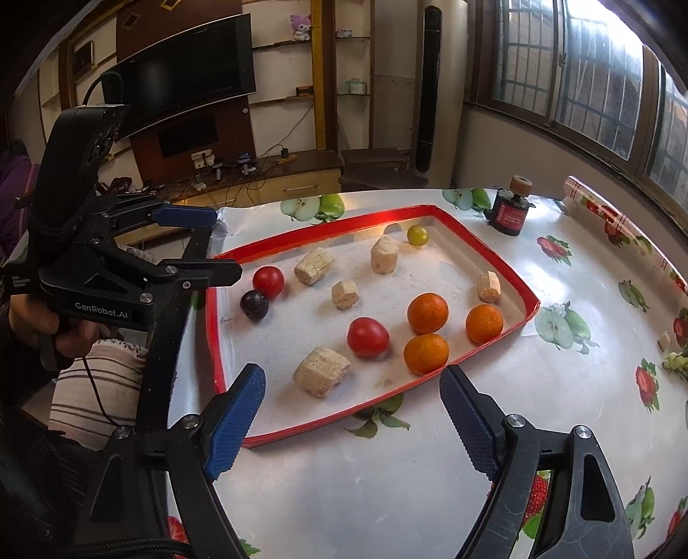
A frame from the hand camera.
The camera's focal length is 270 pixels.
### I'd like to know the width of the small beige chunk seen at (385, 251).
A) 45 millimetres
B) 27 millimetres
B) 27 millimetres

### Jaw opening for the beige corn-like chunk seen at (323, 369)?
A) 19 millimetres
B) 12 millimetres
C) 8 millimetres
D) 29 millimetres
D) 29 millimetres

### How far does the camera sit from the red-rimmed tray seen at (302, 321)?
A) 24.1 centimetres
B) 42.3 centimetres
A) 24.1 centimetres

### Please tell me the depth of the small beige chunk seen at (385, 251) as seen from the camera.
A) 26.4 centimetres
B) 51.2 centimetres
A) 26.4 centimetres

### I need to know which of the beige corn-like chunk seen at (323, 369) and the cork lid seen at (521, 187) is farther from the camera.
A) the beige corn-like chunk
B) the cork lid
B) the cork lid

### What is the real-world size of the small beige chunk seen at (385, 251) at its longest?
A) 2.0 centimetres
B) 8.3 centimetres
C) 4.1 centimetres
C) 4.1 centimetres

